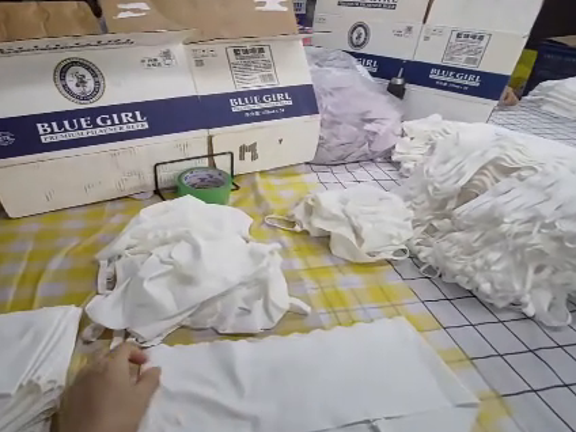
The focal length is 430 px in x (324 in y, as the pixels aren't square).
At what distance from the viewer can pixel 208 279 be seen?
517mm

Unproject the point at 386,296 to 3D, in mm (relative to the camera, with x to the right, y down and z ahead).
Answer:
(124, 133, 594)

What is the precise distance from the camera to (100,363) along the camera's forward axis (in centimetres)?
38.3

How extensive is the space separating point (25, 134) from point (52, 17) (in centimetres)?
26.0

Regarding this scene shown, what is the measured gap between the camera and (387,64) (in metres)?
1.176

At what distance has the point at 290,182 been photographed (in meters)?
0.850

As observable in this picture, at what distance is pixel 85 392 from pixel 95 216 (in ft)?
1.396

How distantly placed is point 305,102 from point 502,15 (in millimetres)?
545

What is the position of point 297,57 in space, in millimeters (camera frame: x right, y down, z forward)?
(21, -421, 810)

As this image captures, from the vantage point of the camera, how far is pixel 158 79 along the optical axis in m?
0.685

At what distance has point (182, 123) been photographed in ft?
2.378

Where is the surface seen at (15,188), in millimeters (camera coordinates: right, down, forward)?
(-441, -59, 654)

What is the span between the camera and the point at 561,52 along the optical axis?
230.1 cm

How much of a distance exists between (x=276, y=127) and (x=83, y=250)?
457 mm

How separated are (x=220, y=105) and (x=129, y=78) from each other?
0.562ft

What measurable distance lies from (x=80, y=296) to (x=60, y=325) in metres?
0.084

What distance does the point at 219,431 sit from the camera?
1.351 ft

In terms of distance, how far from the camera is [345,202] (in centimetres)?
65.4
